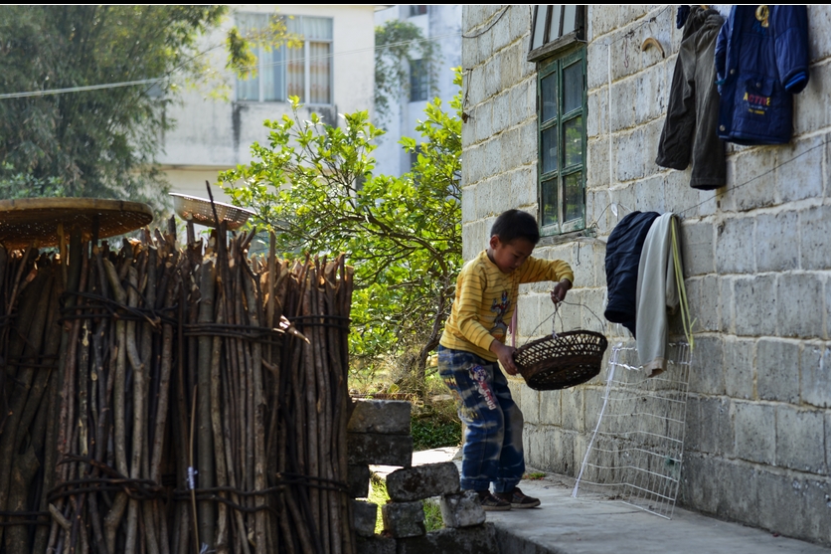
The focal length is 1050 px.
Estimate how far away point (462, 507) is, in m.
5.488
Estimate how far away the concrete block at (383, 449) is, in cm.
564.5
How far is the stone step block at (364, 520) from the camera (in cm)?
549.6
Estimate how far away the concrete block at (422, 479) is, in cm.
548.8
